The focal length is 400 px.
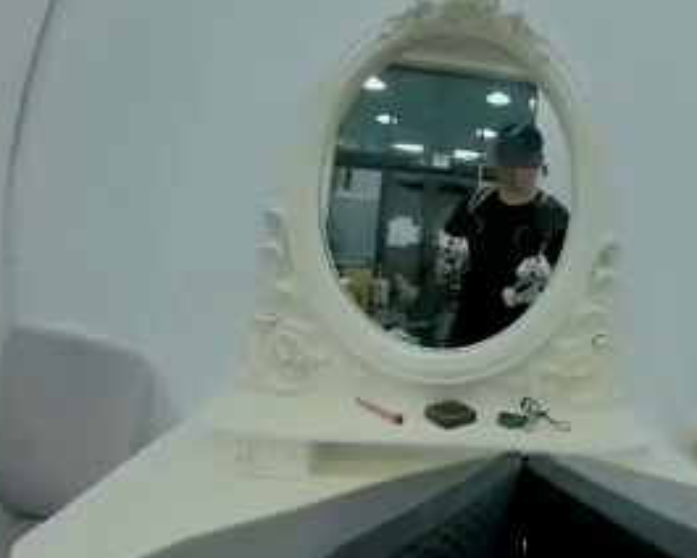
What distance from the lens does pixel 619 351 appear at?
0.60 meters

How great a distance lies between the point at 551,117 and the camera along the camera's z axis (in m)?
0.62

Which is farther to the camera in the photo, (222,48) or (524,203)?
(222,48)

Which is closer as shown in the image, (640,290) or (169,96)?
(640,290)

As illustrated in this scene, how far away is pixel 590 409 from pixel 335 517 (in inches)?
27.21

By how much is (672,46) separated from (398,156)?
614mm

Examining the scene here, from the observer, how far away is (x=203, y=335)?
2.630 feet

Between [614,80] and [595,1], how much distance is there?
0.587ft

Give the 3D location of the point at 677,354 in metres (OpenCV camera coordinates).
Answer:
(0.614, 0.159, 0.577)

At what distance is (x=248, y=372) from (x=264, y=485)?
20.9 centimetres

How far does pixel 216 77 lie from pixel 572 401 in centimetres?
90.3

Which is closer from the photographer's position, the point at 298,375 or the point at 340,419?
the point at 340,419

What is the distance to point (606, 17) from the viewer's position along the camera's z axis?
1.861 ft

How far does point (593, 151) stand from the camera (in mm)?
588

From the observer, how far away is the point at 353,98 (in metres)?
0.69

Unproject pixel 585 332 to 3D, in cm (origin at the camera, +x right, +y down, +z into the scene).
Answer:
(40.2, 10.1, 60.2)

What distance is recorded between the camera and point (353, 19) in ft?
2.24

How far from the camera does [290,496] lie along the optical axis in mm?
584

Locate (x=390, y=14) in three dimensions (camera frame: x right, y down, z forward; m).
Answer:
(0.044, -0.478, 0.654)

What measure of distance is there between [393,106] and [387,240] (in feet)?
0.79

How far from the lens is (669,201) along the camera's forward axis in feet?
1.85
